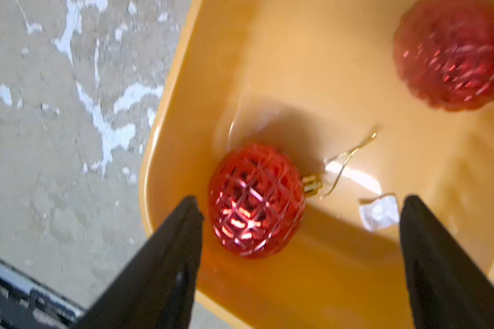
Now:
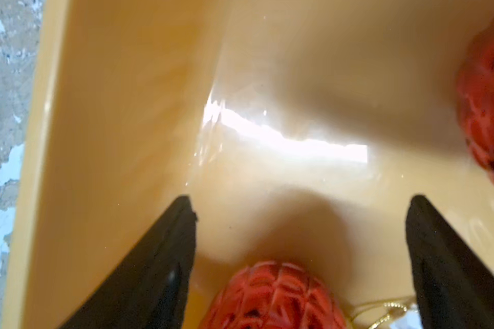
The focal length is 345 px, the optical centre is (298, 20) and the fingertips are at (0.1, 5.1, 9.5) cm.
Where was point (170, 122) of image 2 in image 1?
[231, 68]
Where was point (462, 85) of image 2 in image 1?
[395, 40]
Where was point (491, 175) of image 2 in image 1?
[405, 82]
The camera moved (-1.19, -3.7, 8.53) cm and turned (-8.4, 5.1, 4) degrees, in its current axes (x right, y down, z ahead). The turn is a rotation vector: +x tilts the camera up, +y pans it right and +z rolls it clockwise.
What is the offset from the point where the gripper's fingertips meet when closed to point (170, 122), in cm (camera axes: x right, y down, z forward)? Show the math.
Match in image 1: (231, 68)
Lens distortion: small
Without the rotation = (231, 68) rotated by (8.4, -5.1, -4) degrees = (201, 23)
Disparity in y = 23 - 122 = -99 px
Pixels from centre = 23 - 20 = 3 px
Depth = (focal length · move down - pixels from centre · move ahead) / disparity = (345 · (-3.7) - 3 · 8.53) / (-99) = (-1276.5 - 25.59) / (-99) = -1302.09 / (-99) = 13.2 cm
Right of the camera ≈ -4.9 cm
Down from the camera ≈ 3.6 cm
From the fingertips = (right, down, depth) - fingertips = (-4.9, 3.6, 13.2) - (0.1, 5.1, 9.5) = (-5.0, -1.5, 3.7) cm
Between the fingers? no
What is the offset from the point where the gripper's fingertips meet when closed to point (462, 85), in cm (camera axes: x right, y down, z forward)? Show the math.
Match in image 1: (395, 40)
Lens distortion: small
Without the rotation = (395, 40) rotated by (8.4, -5.1, -4) degrees = (362, -16)
Disparity in y = -16 - 85 = -101 px
Pixels from centre = -16 - 20 = -36 px
Depth = (focal length · move down - pixels from centre · move ahead) / disparity = (345 · (-3.7) - (-36) · 8.53) / (-101) = (-1276.5 - (-307.08)) / (-101) = -969.42 / (-101) = 9.6 cm
Right of the camera = (x - centre x) · depth / focal length = (462 - 298) · 9.6 / 345 = 4.6 cm
Down from the camera = (y - centre y) · depth / focal length = (85 - 20) · 9.6 / 345 = 1.8 cm
From the fingertips = (right, down, depth) - fingertips = (4.6, 1.8, 9.6) - (0.1, 5.1, 9.5) = (4.5, -3.3, 0.1) cm
Between the fingers? no
